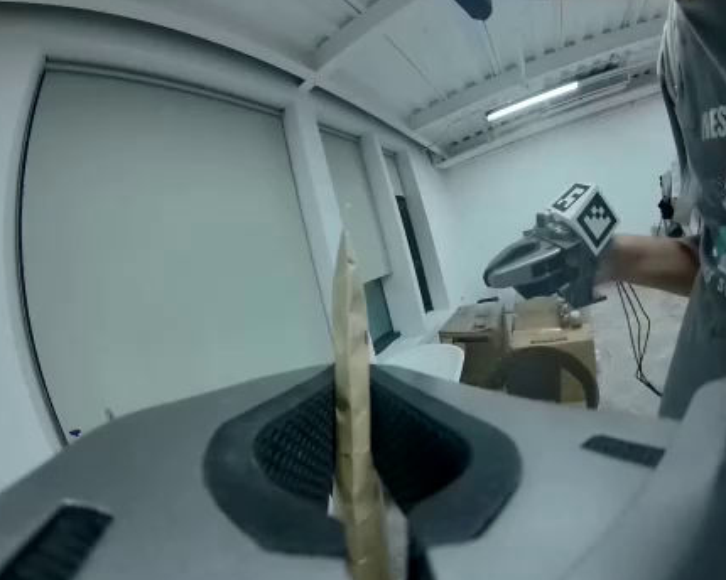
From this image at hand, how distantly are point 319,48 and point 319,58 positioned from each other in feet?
0.29

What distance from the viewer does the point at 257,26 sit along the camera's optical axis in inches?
37.75

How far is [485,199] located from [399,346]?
3.12m

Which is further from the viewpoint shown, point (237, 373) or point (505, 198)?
point (505, 198)

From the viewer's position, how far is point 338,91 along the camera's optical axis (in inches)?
65.07

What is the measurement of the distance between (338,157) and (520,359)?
2.06 m

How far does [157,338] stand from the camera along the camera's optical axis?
2.997ft

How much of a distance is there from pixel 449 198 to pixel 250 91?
3.77 meters

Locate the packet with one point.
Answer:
[345, 316]

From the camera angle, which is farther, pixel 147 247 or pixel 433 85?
pixel 433 85

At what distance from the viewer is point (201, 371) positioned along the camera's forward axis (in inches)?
41.69

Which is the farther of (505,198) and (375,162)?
(505,198)

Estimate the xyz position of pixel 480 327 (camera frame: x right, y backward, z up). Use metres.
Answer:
(0.937, -1.972, -0.322)

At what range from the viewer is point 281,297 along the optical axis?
1.48 m

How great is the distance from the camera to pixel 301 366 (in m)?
1.55

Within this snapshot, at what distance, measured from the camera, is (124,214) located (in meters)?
0.81

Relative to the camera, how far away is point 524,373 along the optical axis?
115.8cm

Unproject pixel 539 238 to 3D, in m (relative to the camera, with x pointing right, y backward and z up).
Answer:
(0.264, -0.334, 0.069)
